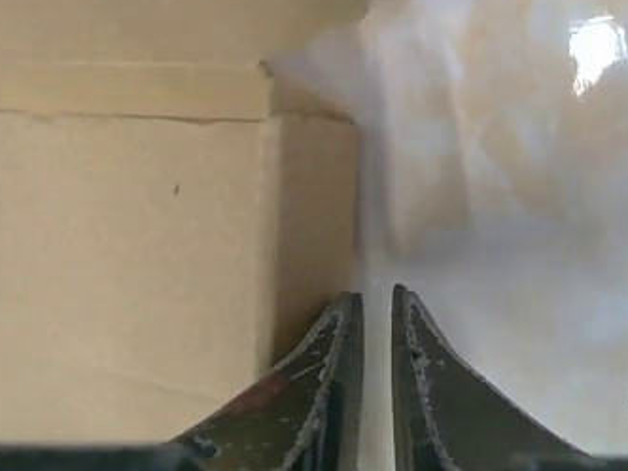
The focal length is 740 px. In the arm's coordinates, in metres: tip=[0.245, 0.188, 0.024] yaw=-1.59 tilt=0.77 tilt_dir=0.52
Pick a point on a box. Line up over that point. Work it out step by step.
Box: at (74, 214)
Going straight down, the gripper lands at: (405, 287)
Offset right in the image ≈ -0.088 m
Offset up in the image ≈ 0.007 m
Image right, in the arm's axes = (cos(yaw), sin(yaw)) = (cos(-1.59), sin(-1.59)) = (-0.019, -1.000)
Image up, in the arm's axes = (-sin(yaw), cos(yaw)) = (1.000, -0.019)
Move = offset right · image right + offset up · image up = -0.088 · (-0.019, -1.000) + 0.007 · (1.000, -0.019) = (0.009, 0.088) m
Target = tip + move = (0.245, 0.188) + (0.009, 0.088) = (0.254, 0.276) m
Length of the move = √(0.009² + 0.088²) = 0.088 m
Lined up already (within 0.02 m)? 0.088 ≥ 0.02, so no
